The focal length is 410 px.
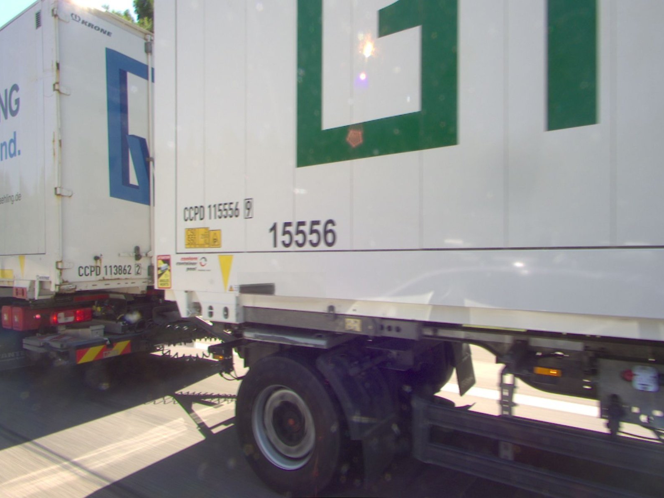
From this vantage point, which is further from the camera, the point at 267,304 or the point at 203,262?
the point at 203,262

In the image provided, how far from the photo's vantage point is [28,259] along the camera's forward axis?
4321 mm

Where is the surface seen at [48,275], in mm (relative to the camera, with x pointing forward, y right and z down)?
(4147, -2861, 258)

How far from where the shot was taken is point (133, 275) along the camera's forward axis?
158 inches

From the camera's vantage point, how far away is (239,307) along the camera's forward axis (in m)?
2.72

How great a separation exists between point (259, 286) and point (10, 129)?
399 cm

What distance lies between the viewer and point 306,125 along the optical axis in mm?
2449

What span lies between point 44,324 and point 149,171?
1849mm

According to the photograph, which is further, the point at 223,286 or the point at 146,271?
the point at 146,271

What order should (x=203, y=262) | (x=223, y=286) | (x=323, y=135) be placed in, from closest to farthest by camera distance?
(x=323, y=135)
(x=223, y=286)
(x=203, y=262)

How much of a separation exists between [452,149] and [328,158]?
718 mm

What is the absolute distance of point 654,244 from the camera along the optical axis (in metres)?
1.56

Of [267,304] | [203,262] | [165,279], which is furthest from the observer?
[203,262]

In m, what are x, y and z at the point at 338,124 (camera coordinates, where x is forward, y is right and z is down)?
(2.33, 0.04, -0.68)

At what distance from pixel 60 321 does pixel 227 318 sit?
168cm

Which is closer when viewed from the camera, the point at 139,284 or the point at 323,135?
the point at 323,135

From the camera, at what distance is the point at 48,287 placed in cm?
413

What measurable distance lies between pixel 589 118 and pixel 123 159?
3.82 m

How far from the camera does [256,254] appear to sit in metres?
2.64

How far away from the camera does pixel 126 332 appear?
415 centimetres

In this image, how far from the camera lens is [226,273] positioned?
9.02ft

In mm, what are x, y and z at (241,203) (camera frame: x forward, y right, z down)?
(2739, -605, -291)

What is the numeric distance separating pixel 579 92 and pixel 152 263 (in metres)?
3.87
